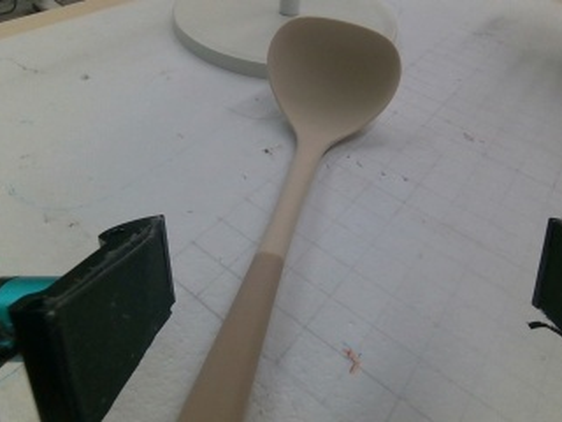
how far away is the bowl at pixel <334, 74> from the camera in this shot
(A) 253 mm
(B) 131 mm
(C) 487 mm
(A)
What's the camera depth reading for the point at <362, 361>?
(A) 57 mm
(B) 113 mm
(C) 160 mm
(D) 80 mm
(C)
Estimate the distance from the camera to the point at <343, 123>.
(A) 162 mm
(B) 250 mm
(B)
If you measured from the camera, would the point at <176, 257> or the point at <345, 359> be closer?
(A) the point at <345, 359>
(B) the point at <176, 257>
(A)
